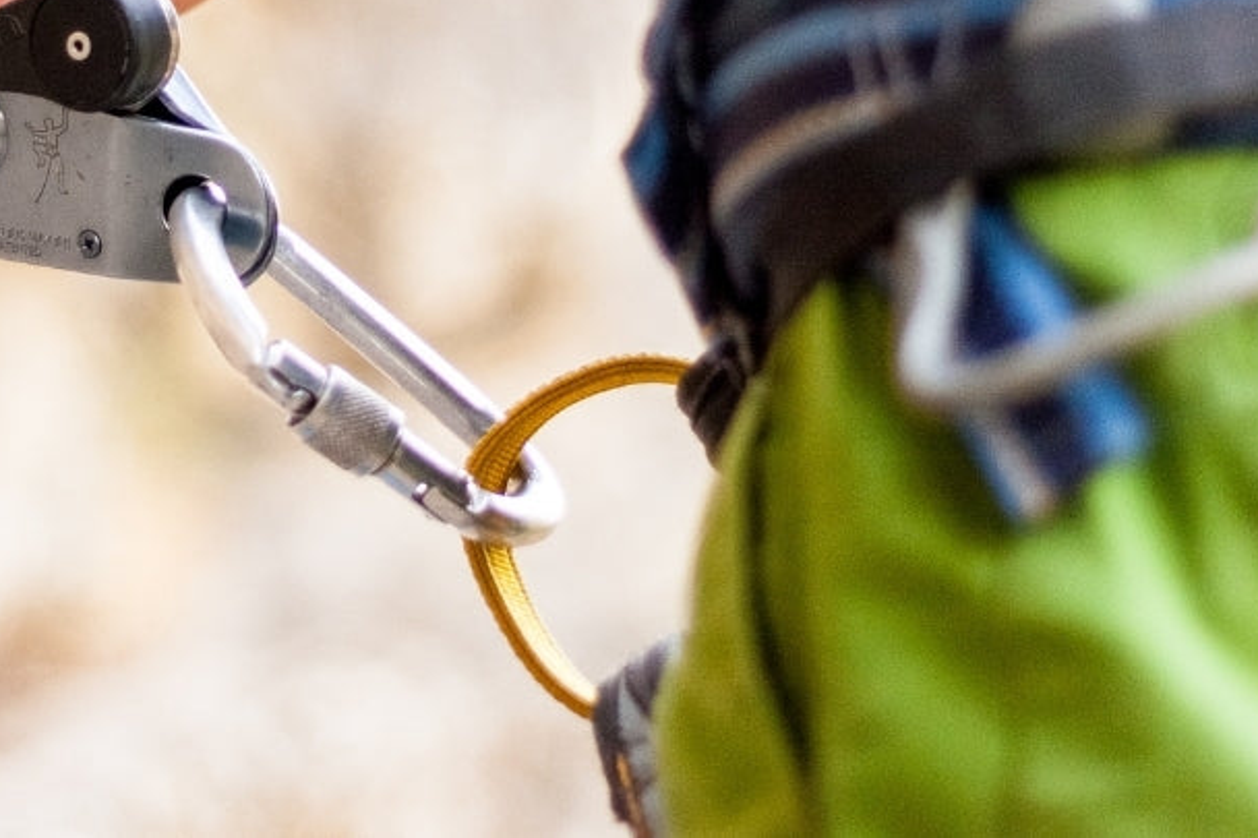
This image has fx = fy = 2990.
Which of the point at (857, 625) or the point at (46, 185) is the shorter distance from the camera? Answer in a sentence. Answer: The nearer to the camera, of the point at (857, 625) and the point at (46, 185), is the point at (857, 625).
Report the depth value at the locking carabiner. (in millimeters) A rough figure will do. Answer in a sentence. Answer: Relative to the camera, the locking carabiner sits at a depth of 638 mm.
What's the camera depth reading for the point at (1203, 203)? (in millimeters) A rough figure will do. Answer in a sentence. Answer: From the lens, the point at (1203, 203) is about 484 mm away.
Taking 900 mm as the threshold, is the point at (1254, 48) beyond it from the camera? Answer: No
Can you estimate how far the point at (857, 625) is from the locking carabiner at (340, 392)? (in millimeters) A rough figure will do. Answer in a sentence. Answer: The locking carabiner at (340, 392) and the point at (857, 625) sit about 168 mm from each other.
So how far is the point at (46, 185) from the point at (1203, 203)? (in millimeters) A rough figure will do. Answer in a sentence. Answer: The real-world distance between the point at (46, 185) and the point at (1203, 203) is approximately 273 mm.
